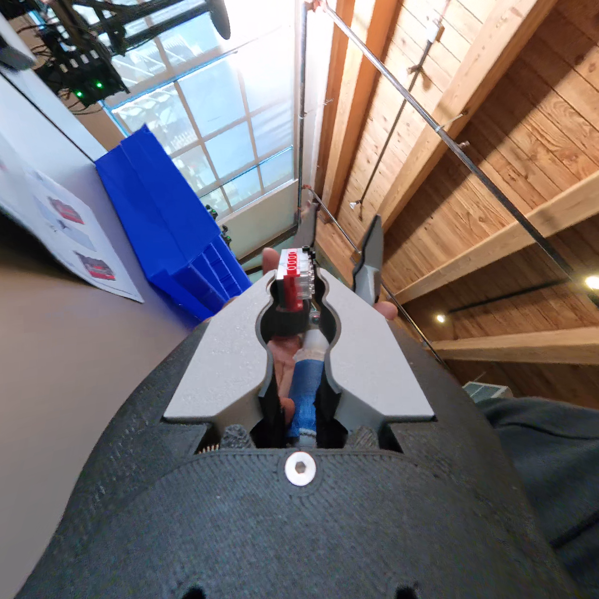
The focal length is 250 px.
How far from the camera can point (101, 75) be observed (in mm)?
1011

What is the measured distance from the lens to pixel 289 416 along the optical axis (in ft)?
0.495

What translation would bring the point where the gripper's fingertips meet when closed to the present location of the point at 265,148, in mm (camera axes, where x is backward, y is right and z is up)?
(-3617, -513, 2246)

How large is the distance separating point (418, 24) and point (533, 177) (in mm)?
1684

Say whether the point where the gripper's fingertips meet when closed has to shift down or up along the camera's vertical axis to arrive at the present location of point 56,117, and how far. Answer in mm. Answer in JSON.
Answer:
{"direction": "up", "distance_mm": 248}

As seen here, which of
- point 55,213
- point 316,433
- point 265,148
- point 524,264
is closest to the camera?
point 316,433

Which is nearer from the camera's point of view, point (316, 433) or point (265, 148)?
point (316, 433)

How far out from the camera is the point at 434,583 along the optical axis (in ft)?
0.123

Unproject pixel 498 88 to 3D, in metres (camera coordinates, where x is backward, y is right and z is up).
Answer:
(-2.000, 1.583, 1.683)

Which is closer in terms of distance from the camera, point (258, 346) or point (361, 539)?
point (361, 539)

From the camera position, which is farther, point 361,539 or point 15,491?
point 15,491

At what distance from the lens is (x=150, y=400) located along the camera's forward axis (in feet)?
0.222

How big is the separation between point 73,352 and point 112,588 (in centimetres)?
13.3

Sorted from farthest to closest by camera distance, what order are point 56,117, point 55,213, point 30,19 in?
point 30,19 > point 56,117 > point 55,213

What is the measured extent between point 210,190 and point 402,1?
2961 mm

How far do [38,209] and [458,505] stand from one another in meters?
0.259

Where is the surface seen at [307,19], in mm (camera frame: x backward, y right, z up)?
(-2310, 70, 2574)

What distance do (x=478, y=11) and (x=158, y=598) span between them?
10.271ft

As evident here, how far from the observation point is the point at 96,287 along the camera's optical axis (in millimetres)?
191

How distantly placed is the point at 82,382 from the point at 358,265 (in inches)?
7.37

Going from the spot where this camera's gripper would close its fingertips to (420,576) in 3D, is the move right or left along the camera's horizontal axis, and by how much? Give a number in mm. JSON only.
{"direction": "right", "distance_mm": 18}

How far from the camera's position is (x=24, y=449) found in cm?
8.8

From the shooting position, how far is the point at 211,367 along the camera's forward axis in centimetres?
7.7

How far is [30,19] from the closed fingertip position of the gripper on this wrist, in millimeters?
2721

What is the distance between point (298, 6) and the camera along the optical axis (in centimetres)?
241.9

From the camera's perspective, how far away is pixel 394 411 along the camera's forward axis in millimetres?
65

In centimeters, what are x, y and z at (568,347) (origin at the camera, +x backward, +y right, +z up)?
(-236.8, 253.9, -44.8)
